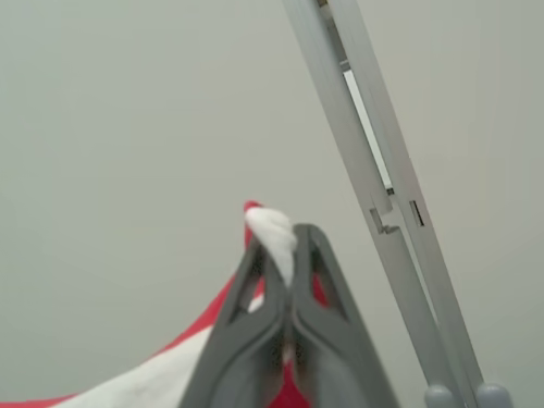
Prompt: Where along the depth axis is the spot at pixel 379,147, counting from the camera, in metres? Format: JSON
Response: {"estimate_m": 0.657}

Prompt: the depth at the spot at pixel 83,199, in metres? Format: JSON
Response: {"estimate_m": 0.853}

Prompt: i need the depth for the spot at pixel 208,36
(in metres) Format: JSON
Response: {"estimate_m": 0.696}

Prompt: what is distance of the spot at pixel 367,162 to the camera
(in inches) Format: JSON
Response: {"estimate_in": 26.4}

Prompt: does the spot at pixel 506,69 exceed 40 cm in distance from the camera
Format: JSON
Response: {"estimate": true}

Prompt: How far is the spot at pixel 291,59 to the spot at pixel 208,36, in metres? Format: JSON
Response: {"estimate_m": 0.117}

